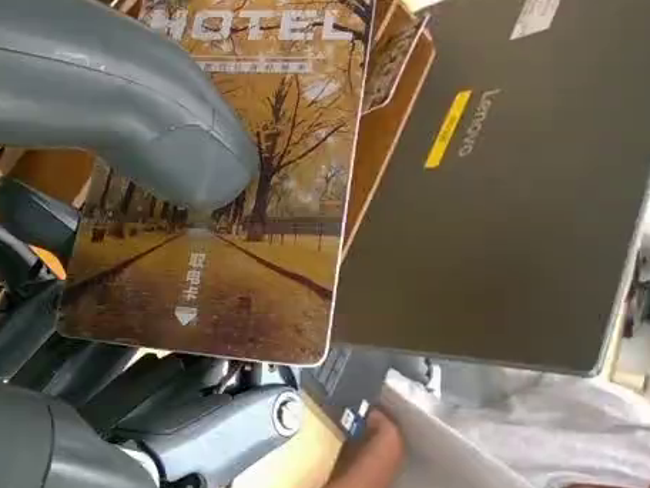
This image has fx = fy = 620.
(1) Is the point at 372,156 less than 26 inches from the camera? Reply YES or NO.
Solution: YES.
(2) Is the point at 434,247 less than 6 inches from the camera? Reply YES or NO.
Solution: NO.
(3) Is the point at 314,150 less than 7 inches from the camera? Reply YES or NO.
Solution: YES.
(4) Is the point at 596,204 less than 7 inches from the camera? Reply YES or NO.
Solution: NO.
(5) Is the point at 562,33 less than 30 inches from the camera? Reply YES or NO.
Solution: YES.
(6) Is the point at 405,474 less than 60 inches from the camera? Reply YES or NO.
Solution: YES.
